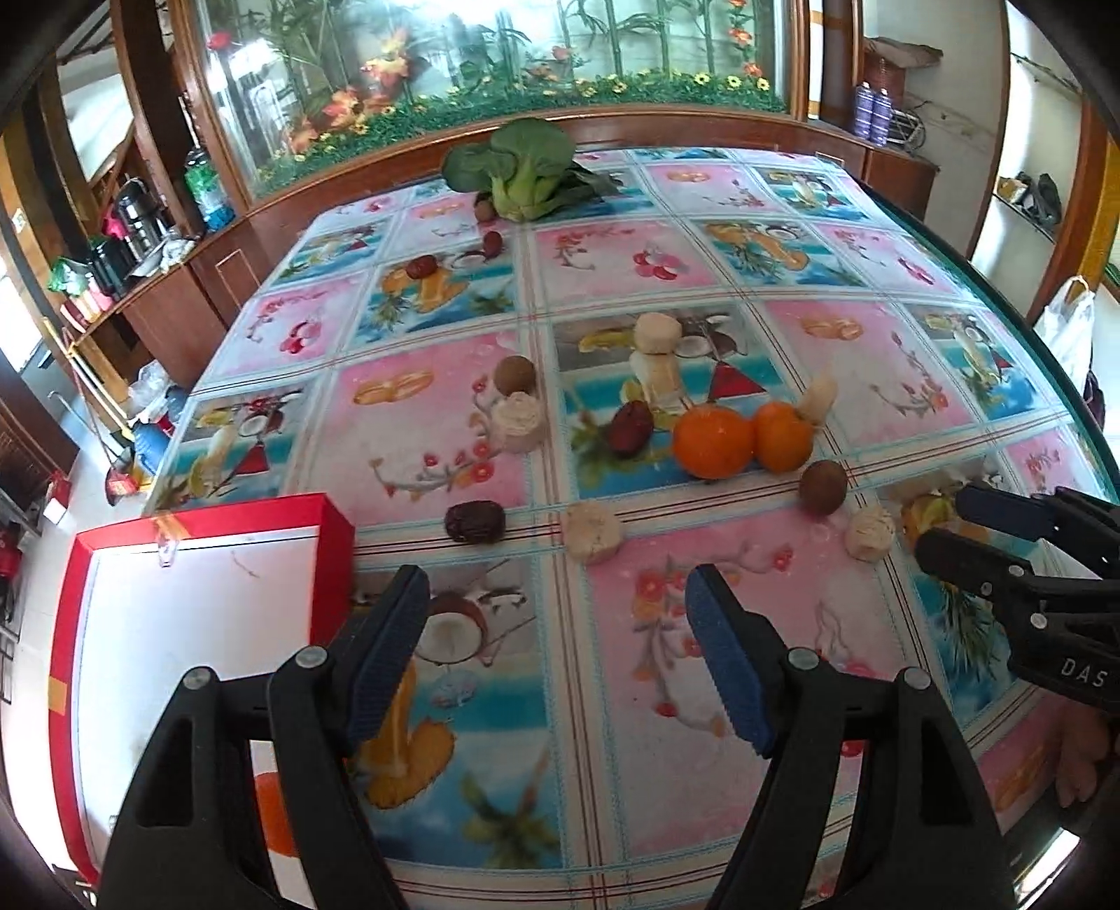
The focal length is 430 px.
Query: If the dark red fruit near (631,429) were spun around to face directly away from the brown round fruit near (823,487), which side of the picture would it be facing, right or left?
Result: left
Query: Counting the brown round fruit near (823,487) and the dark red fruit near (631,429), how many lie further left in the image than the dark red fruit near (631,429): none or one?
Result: none
